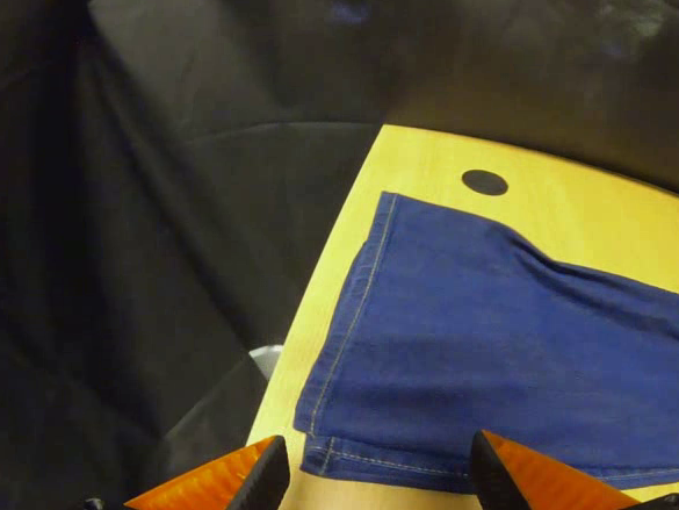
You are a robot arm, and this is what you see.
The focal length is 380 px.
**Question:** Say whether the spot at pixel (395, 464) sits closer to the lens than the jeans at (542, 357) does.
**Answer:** Yes.

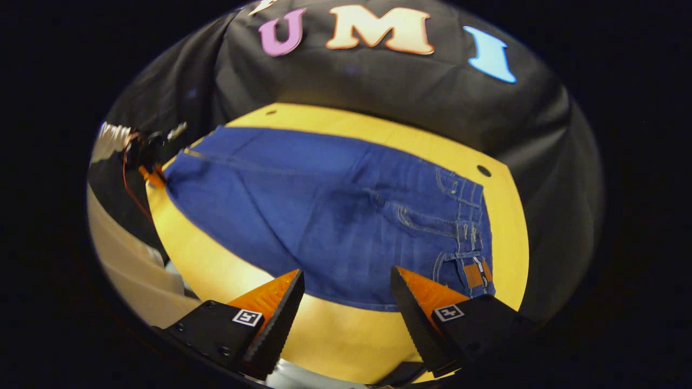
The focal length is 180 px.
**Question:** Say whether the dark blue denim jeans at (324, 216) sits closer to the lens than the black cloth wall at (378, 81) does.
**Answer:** Yes.

